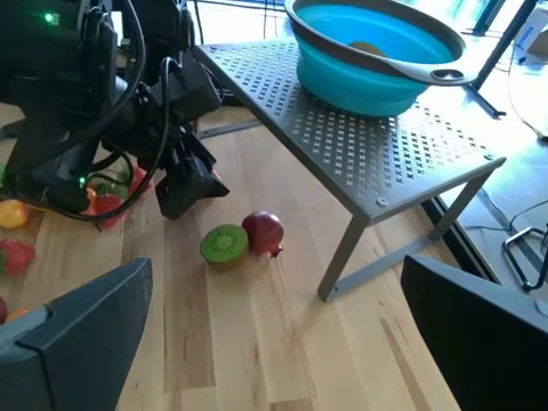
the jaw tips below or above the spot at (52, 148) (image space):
below
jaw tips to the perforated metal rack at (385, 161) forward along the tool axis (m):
0.247
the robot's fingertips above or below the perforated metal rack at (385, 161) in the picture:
below
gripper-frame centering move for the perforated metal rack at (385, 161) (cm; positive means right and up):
[+11.8, -2.9]
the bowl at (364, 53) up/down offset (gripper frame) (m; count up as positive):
+0.067
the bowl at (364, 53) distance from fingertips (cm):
27.2
